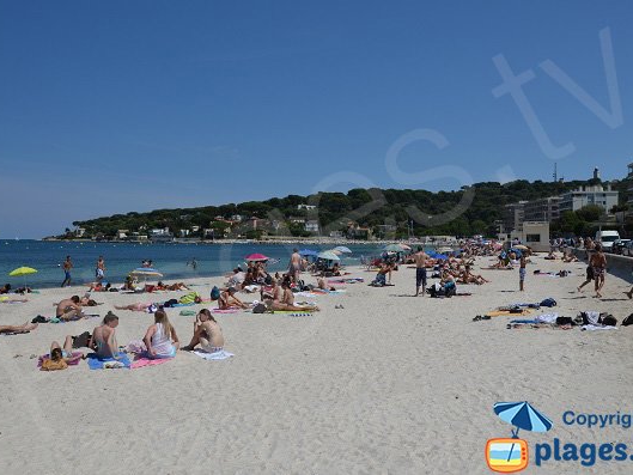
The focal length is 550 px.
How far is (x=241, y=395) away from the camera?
605 cm

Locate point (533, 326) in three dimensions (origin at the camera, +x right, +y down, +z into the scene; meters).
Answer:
(3.84, 1.57, 9.83)

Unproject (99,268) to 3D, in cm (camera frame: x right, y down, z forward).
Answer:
(-852, 123, 2142)

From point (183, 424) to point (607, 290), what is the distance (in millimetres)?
14917

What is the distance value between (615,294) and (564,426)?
37.8ft

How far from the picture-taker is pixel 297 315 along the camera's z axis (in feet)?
39.1

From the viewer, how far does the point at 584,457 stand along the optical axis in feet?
14.3

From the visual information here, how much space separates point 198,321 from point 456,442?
540 centimetres

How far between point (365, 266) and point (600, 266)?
67.5ft

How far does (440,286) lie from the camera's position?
15710 mm

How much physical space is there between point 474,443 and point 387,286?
49.5 feet

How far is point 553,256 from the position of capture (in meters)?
36.7

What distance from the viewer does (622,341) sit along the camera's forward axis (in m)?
8.35

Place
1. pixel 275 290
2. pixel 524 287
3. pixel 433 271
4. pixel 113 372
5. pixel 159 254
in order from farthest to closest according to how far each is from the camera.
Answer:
1. pixel 159 254
2. pixel 433 271
3. pixel 524 287
4. pixel 275 290
5. pixel 113 372

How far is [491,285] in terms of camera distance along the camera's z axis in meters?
19.4

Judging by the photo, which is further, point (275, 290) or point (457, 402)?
point (275, 290)

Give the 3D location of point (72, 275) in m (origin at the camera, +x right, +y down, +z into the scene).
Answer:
(-14.30, 2.25, 31.86)

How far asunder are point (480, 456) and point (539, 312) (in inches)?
318

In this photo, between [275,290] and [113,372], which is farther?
[275,290]

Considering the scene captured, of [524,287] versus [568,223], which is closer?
[524,287]

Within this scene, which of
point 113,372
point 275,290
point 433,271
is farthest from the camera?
point 433,271

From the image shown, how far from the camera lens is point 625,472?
4.08 m

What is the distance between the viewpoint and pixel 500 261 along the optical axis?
30.1 m
